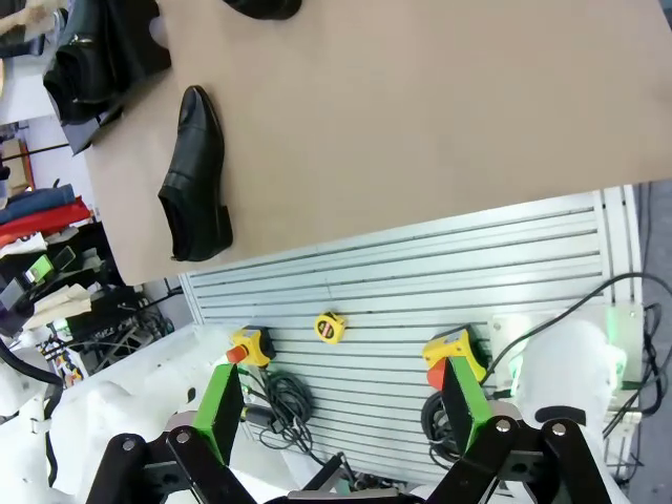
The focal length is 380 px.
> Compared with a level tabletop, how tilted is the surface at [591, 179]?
0°.
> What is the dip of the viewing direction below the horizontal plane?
51°.
